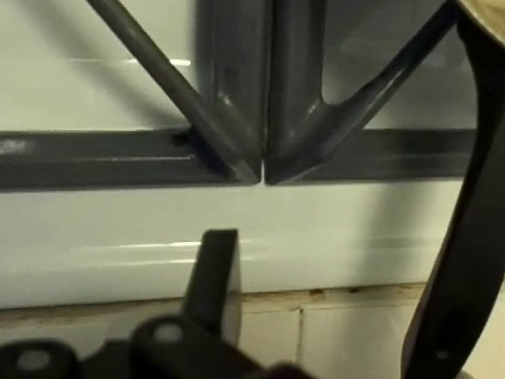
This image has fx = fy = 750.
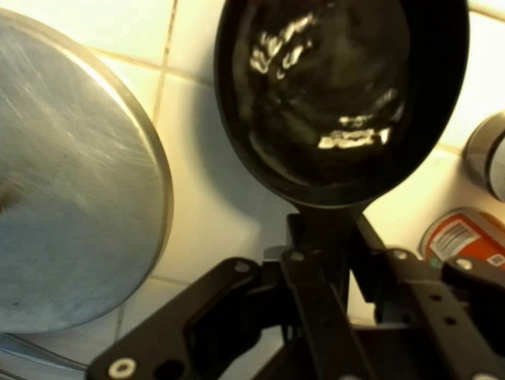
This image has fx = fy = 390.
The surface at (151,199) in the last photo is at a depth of 6.8 inches.
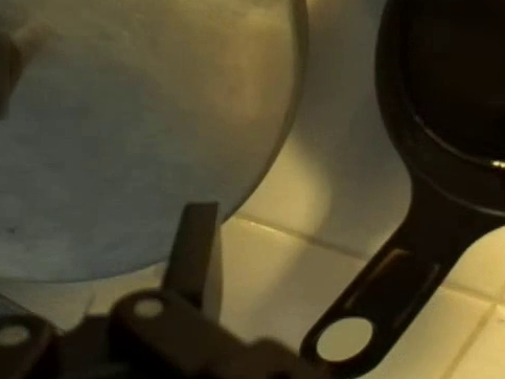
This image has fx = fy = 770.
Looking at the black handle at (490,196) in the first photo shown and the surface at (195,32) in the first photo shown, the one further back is the surface at (195,32) in the first photo shown.
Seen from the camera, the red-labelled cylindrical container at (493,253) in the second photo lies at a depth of 6.6 inches.
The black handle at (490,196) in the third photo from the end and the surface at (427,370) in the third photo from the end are 2.2 inches apart.
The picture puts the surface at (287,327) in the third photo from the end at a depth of 11.7 inches.
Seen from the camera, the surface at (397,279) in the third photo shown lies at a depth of 7.9 inches.
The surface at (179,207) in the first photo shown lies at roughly 11.0 inches from the camera.
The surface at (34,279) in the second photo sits 7.3 inches from the camera.
